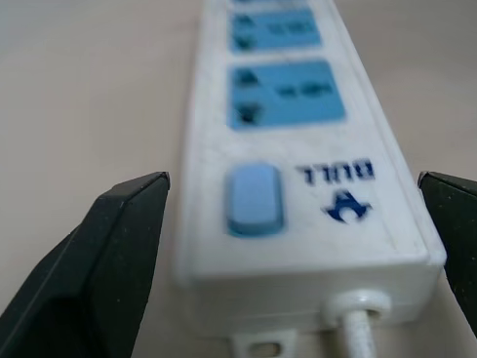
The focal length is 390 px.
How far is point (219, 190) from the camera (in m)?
0.096
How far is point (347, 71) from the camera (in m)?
0.122
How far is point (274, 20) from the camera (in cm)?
14.9
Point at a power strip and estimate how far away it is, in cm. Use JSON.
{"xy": [308, 234], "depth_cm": 8.2}
